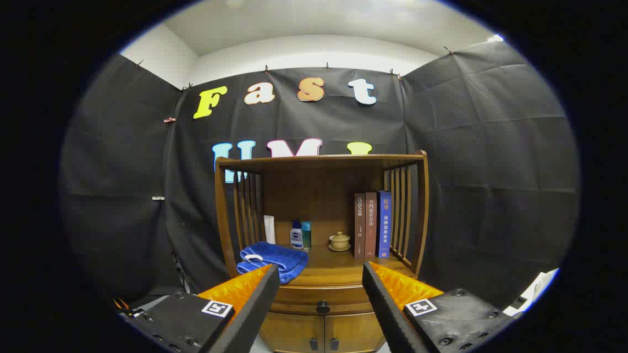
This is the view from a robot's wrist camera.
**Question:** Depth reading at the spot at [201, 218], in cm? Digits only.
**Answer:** 107.3

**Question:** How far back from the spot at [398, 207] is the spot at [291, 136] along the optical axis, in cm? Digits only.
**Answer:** 60.9

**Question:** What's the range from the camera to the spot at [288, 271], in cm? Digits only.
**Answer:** 43.8

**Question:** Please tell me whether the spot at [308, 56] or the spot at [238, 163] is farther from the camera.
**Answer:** spot at [308, 56]

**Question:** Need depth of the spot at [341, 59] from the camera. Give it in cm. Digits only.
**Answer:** 136.2

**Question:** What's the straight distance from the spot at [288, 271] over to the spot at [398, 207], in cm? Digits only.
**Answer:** 44.4

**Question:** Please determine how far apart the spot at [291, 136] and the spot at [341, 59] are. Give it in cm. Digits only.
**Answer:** 107.9

